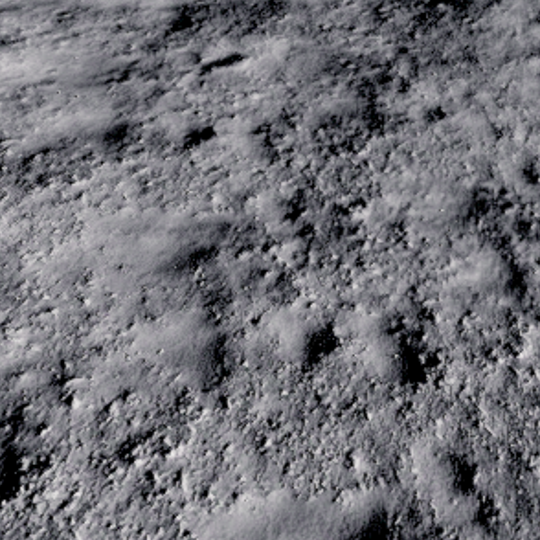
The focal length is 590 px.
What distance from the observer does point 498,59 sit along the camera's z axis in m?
12.5

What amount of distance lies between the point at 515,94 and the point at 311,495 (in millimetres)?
9306

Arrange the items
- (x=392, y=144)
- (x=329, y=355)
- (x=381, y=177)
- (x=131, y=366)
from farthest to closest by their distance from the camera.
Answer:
(x=392, y=144)
(x=381, y=177)
(x=329, y=355)
(x=131, y=366)

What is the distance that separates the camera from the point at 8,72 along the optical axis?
9.62m

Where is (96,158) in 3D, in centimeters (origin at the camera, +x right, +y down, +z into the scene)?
(-228, -137, 833)

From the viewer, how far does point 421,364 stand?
6.33m

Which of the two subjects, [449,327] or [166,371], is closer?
[166,371]

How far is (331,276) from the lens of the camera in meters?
7.20

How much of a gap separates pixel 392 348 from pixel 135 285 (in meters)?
2.94

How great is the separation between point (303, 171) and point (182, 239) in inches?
91.8

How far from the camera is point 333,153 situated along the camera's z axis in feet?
30.3

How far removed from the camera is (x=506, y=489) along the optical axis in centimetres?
526

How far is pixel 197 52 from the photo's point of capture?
10.9 m

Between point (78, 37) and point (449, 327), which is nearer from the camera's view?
point (449, 327)

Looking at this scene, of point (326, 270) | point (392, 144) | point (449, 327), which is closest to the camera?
point (449, 327)

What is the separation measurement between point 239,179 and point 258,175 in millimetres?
285

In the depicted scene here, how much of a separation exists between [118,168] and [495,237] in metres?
5.17

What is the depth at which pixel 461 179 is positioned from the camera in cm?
922

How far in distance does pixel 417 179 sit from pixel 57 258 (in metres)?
5.21

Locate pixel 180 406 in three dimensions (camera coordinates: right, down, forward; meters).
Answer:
(-0.85, 1.34, 5.54)

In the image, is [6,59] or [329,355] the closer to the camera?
[329,355]

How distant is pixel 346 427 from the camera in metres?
5.59

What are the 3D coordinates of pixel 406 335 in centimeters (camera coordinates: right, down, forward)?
(157, 78, 663)
